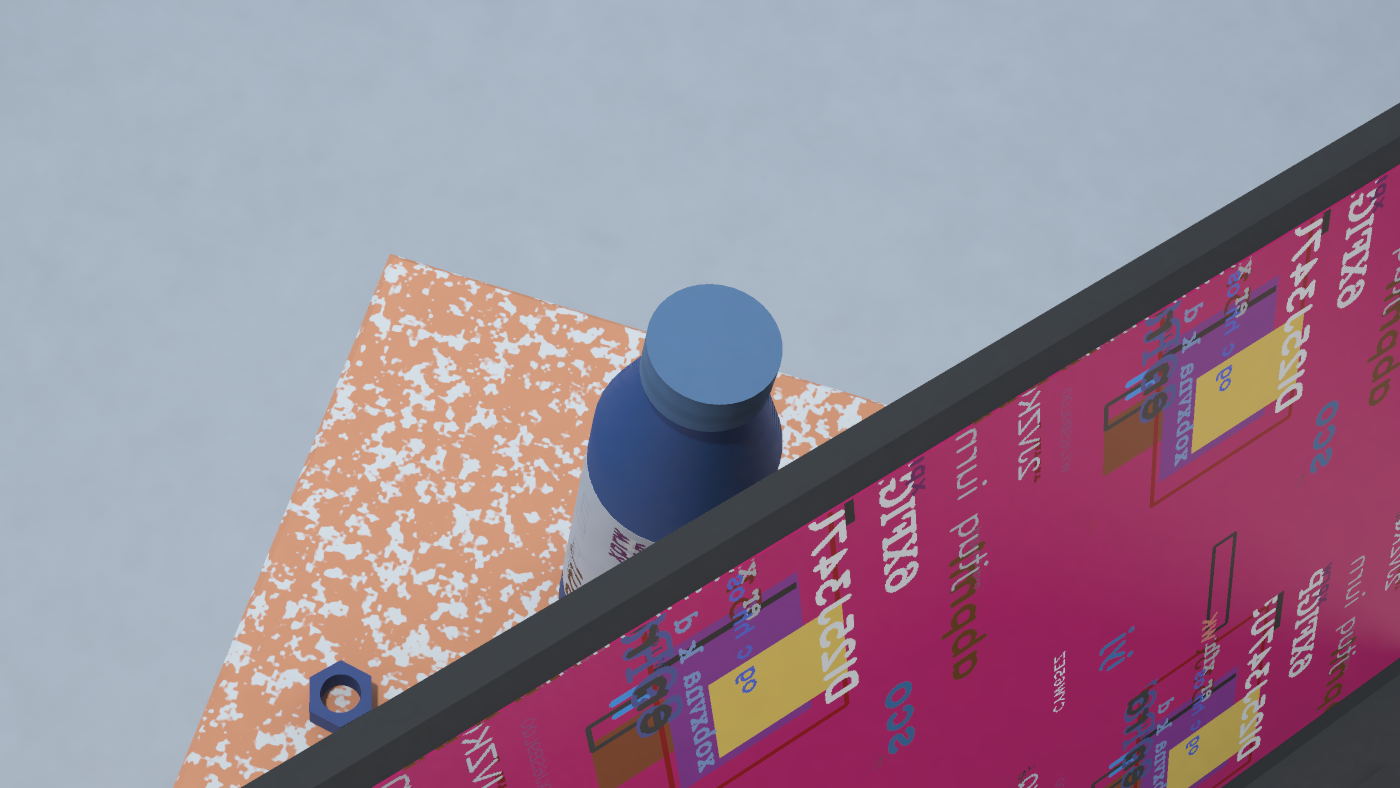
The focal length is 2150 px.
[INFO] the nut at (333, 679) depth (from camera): 0.564 metres
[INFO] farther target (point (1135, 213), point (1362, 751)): Point (1135, 213)
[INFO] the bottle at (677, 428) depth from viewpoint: 0.475 metres
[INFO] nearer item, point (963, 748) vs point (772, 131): Point (963, 748)
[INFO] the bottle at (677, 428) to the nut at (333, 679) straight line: 0.144 metres
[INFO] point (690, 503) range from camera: 0.490 metres
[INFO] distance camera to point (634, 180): 1.791 metres
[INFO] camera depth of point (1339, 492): 0.518 metres
